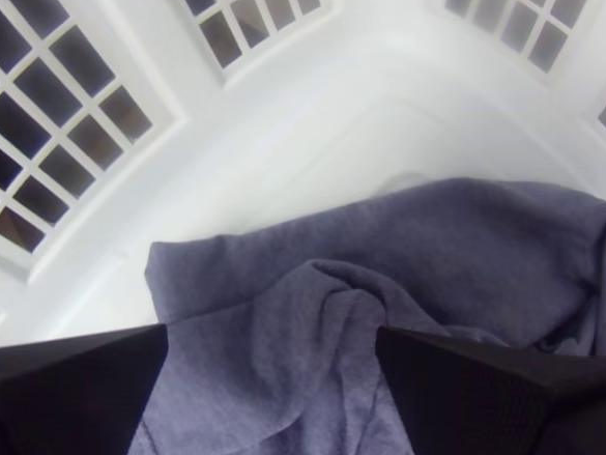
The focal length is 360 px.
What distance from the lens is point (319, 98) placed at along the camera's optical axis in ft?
0.683

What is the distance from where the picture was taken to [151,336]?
0.091m

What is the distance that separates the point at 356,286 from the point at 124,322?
0.403ft

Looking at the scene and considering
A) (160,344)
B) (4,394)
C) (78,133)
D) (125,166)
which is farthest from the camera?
(125,166)

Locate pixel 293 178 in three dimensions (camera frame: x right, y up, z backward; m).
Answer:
(-0.005, 0.026, -0.193)

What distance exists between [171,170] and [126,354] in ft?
0.435

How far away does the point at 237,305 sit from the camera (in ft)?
0.516

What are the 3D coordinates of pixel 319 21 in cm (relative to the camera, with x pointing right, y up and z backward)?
(1.3, 13.2, -20.2)

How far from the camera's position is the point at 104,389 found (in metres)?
0.064

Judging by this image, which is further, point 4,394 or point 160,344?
point 160,344

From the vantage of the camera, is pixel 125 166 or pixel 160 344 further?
pixel 125 166

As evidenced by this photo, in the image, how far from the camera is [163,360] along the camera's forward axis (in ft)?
0.320

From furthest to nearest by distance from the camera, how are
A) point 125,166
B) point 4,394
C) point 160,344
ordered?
point 125,166 > point 160,344 > point 4,394

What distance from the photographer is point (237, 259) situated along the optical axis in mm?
165

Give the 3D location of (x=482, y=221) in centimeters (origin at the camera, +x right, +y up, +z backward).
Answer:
(9.2, 0.4, -16.7)

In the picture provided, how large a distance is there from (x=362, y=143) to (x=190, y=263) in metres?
0.114

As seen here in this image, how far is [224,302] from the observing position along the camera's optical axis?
0.522ft

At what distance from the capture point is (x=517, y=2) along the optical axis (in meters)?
0.153

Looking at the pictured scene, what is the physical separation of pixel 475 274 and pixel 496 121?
110mm

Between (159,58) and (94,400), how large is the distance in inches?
5.93

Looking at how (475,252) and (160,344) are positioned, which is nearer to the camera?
(160,344)

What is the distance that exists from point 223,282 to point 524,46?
0.226 m

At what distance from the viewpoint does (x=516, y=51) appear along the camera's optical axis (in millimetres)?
178
